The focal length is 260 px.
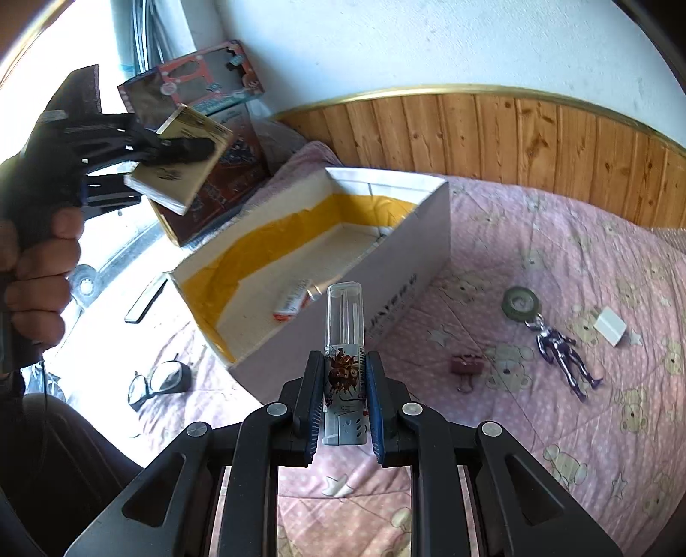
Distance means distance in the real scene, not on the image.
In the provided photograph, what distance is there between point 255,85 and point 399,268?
0.923 meters

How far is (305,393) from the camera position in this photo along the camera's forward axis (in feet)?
0.274

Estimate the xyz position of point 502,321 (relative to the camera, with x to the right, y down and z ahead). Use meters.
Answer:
(0.182, 0.035, 0.260)

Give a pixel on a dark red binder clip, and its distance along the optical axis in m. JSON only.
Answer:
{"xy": [466, 370], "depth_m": 0.227}

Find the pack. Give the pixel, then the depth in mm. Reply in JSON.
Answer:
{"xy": [170, 179], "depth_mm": 138}

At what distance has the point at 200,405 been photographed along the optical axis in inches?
10.75

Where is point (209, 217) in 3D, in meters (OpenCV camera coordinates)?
(-0.434, -0.237, 0.758)

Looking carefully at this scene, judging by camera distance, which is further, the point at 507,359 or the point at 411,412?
the point at 507,359

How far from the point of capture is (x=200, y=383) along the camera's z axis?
0.301m

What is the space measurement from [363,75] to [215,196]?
58.7 centimetres

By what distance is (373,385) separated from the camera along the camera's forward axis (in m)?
0.091

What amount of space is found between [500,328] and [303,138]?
32.06 inches

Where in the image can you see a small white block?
(610, 327)

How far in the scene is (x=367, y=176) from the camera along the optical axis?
36.3cm

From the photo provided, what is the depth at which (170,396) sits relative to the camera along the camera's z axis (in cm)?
29.2

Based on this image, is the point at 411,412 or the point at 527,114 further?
the point at 527,114

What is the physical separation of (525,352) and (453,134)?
1.656 ft

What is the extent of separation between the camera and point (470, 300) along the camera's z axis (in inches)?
11.60

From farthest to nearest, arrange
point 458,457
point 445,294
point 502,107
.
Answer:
point 502,107, point 445,294, point 458,457

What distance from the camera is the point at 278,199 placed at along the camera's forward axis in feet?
1.233
